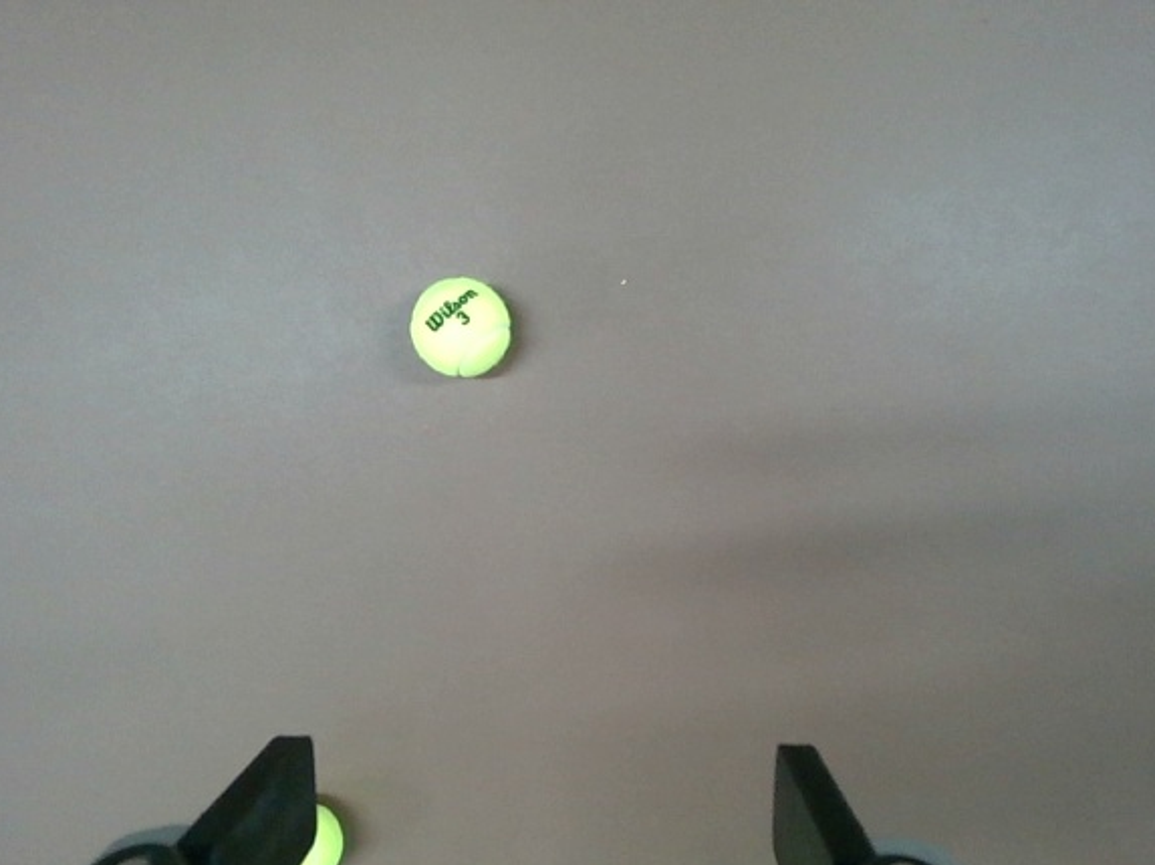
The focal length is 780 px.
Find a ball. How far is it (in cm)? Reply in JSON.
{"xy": [460, 323], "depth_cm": 52.0}
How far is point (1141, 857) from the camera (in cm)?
67.5
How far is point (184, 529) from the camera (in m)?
0.595
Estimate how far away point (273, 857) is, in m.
0.134
